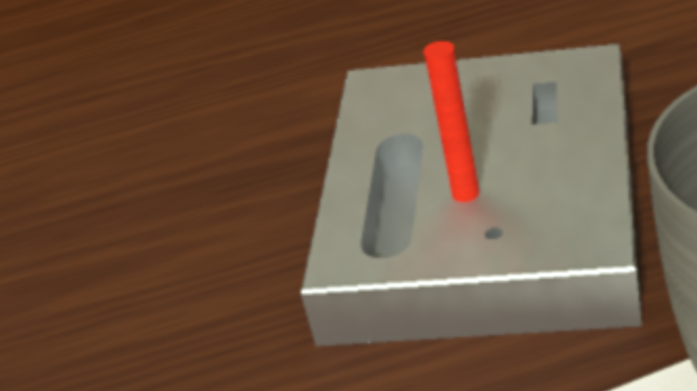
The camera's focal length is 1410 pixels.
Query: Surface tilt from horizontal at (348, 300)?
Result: 89 deg
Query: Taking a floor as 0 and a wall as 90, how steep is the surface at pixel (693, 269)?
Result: 88 deg
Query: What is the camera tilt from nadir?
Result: 53 deg
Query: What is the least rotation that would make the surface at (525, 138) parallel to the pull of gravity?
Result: 90 deg
